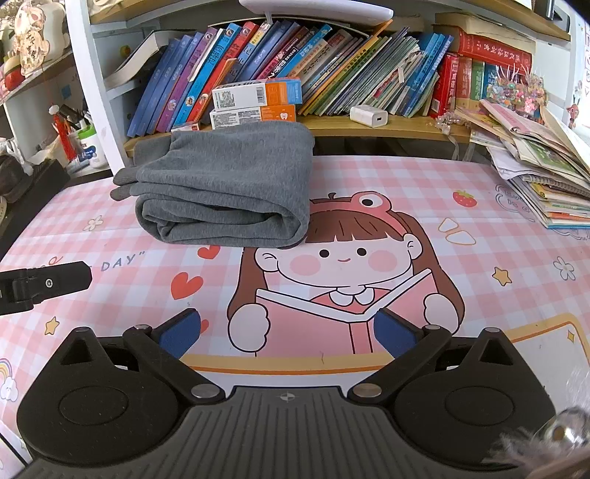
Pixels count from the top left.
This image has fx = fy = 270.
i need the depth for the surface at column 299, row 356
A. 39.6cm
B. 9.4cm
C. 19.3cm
C
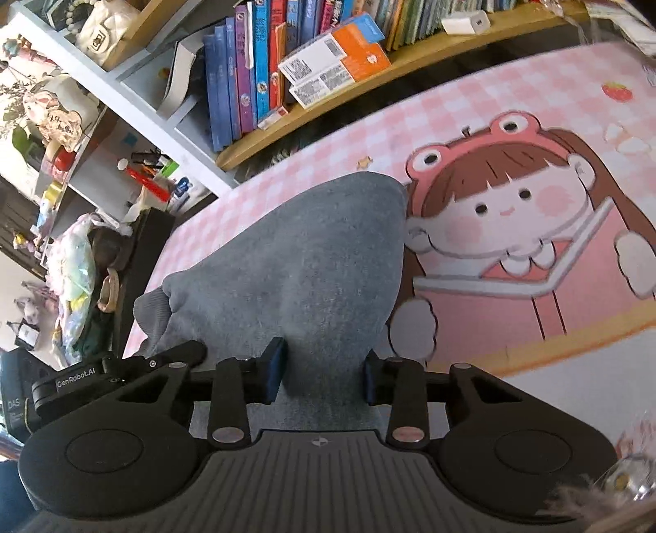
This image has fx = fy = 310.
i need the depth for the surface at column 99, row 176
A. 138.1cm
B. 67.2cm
B
